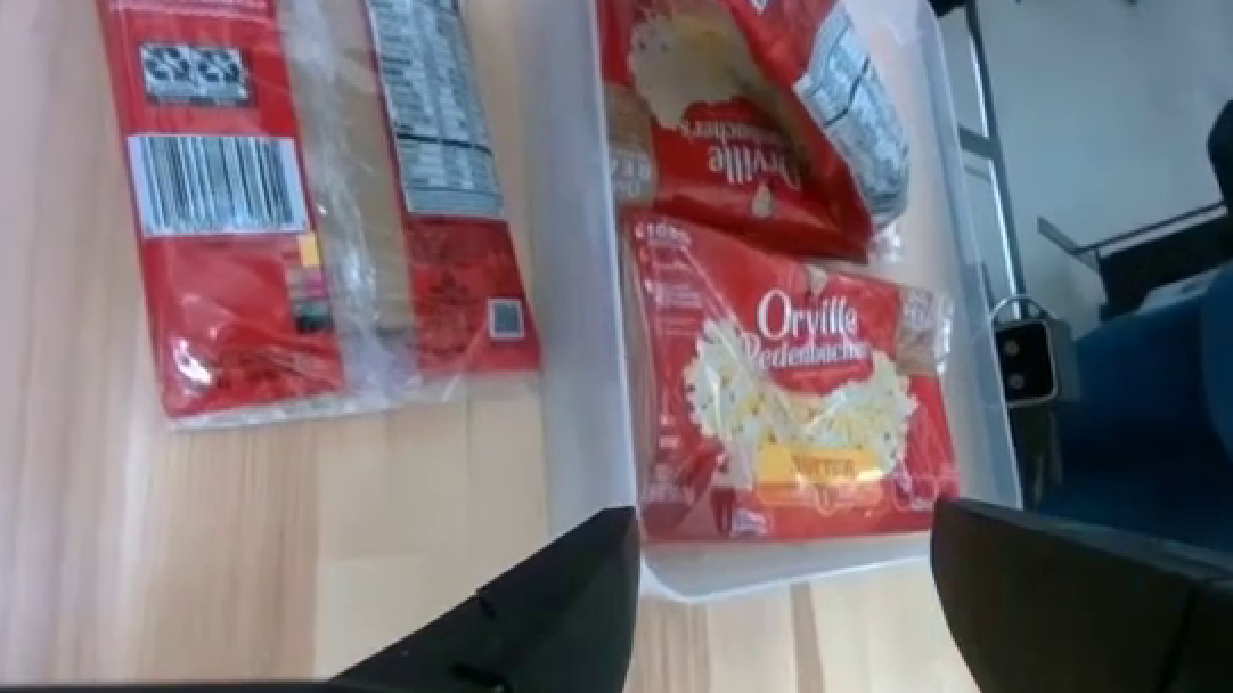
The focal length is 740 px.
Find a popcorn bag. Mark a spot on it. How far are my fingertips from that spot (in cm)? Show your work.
Where the fingertips would meet: at (784, 537), depth ~ 11.0 cm
Popcorn bag: at (331, 279), depth ~ 22.5 cm
Forward = object depth - fingertip depth = 22.5 - 11.0 = 11.5 cm
Right of the fingertips ~ -12.8 cm
Down from the fingertips ~ -5.9 cm
Distance = sqrt(forward**2 + right**2 + down**2) = sqrt(11.5**2 + (-12.8)**2 + (-5.9)**2) = 18.2 cm
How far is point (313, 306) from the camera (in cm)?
22.1
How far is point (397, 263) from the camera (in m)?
0.238
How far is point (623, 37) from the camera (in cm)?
25.6
